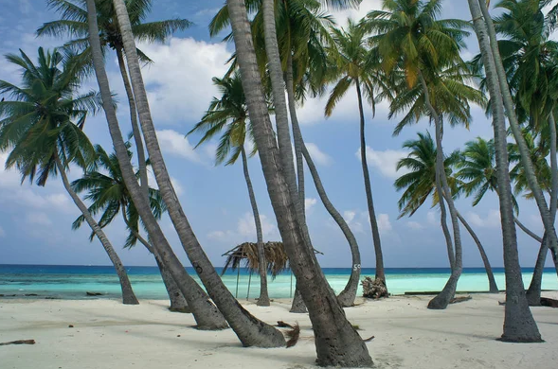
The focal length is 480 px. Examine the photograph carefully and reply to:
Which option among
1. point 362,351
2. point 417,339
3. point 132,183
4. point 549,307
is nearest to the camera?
point 362,351

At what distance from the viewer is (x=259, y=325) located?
25.5 ft

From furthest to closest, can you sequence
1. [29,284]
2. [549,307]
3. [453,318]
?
[29,284], [549,307], [453,318]

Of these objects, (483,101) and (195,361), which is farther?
(483,101)

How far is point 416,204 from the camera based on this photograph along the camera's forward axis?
25604 mm

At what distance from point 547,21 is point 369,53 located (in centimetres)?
646

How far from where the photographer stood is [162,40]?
1781 centimetres

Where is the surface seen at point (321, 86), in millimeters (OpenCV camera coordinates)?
(1669, -3837, 18584)

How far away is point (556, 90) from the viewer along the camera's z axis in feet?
48.0

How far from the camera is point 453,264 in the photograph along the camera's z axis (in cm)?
1828

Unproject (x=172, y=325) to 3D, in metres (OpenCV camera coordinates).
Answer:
(-2.41, 3.22, 10.82)

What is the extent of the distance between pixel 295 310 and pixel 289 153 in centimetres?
684

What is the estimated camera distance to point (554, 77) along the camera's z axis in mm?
15039

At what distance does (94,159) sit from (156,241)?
11.3 meters

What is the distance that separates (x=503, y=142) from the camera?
8.83 meters

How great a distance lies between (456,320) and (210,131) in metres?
12.2

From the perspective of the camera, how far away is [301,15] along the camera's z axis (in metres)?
14.3

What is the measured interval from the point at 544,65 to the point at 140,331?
572 inches

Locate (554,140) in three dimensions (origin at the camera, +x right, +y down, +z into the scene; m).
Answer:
(8.34, -1.33, 14.36)

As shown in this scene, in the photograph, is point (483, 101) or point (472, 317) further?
point (483, 101)

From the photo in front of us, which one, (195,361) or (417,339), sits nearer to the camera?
(195,361)

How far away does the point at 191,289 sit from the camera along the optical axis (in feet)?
32.2

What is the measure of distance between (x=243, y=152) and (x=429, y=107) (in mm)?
7130
